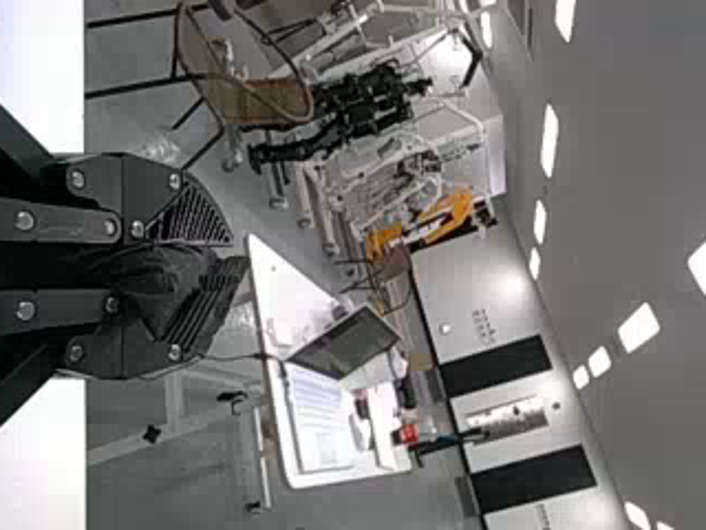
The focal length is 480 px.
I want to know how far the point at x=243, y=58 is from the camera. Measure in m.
Around 3.92 m
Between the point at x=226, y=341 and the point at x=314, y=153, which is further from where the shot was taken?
The point at x=314, y=153
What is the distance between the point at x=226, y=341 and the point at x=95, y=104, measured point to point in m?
Around 1.17 m
